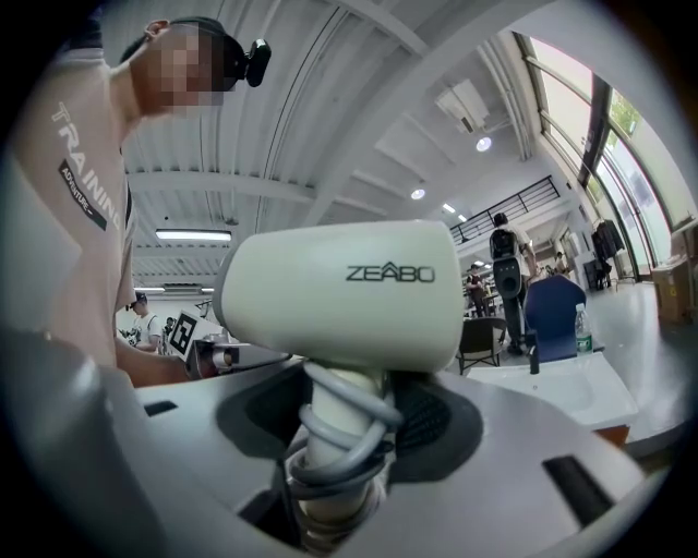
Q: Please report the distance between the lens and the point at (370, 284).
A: About 6.1 cm.
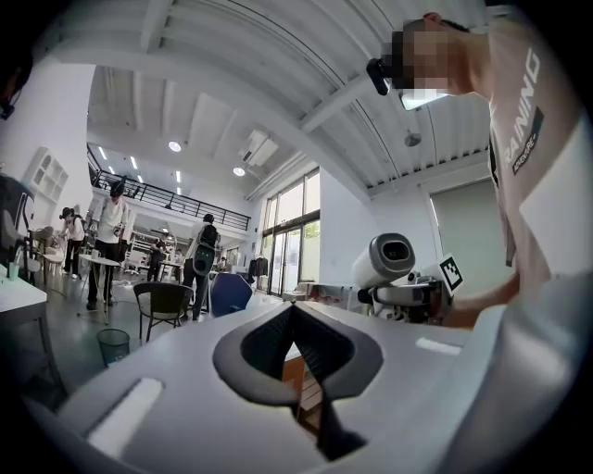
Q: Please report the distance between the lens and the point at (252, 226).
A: About 652.9 cm.
